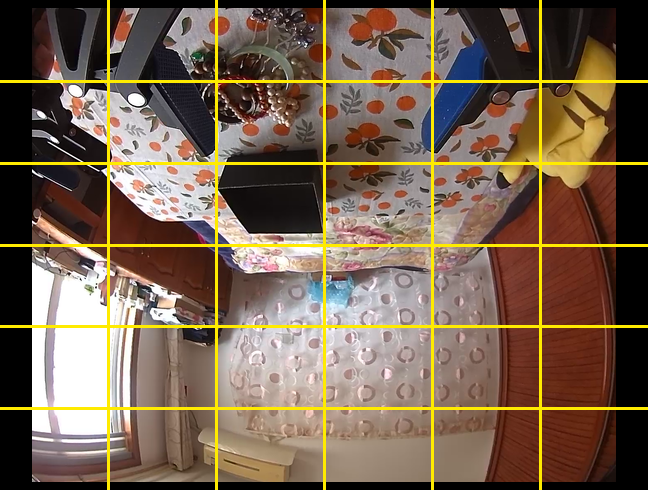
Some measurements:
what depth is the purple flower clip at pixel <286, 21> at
roughly 0.15 metres
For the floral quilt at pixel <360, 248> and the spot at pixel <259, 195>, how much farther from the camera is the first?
roughly 0.92 metres
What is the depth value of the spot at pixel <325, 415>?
roughly 1.77 metres
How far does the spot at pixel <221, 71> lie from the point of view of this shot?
roughly 0.19 metres
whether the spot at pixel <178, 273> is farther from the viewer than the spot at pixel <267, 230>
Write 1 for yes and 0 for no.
1
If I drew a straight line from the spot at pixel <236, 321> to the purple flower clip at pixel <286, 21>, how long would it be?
roughly 2.38 metres
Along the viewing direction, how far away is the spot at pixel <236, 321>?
roughly 2.21 metres
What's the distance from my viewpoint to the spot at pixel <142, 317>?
roughly 1.62 metres
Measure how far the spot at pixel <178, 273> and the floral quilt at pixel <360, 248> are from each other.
roughly 1.30 metres
